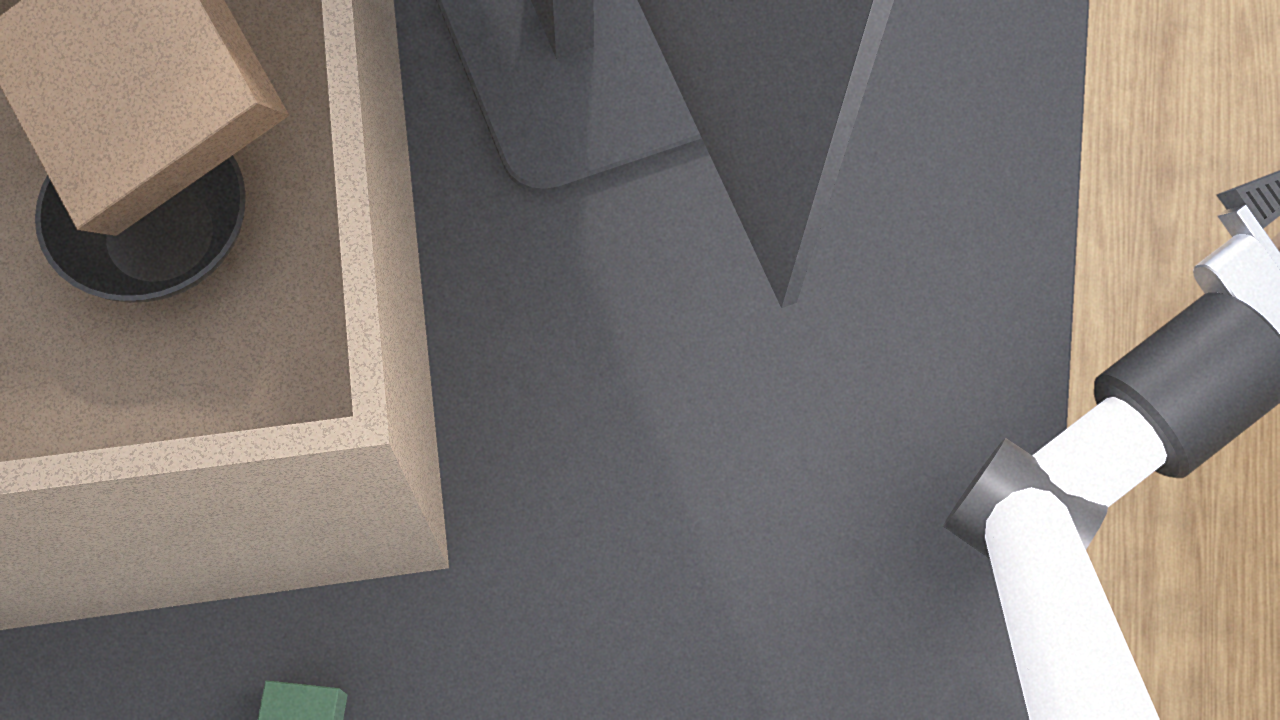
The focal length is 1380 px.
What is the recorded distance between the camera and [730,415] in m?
0.779

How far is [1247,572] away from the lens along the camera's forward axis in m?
1.718

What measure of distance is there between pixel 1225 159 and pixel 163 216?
1584 millimetres

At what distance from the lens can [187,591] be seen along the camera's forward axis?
2.325 ft

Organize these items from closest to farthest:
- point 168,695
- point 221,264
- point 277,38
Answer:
point 168,695 → point 221,264 → point 277,38

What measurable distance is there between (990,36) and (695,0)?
330 mm

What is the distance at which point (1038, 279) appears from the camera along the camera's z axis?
0.815m

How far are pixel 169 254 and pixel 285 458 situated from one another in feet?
1.021

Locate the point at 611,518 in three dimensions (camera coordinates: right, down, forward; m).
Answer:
(-0.016, 0.087, 0.756)

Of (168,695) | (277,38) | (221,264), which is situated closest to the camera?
(168,695)

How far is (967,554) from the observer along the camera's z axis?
75.4 centimetres

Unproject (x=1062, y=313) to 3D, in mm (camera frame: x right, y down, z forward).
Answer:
(247, -27, 807)

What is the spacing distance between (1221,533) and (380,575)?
4.359 feet

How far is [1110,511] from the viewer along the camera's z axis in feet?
5.718

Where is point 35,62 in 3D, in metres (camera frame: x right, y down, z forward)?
(-0.328, -0.161, 0.748)

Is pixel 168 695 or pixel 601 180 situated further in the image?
pixel 601 180

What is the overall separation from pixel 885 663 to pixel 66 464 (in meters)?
0.421

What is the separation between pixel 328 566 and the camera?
2.307ft

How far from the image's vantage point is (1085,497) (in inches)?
25.59

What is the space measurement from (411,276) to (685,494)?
0.627 ft

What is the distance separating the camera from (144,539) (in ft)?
2.007

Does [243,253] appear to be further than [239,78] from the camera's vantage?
Yes
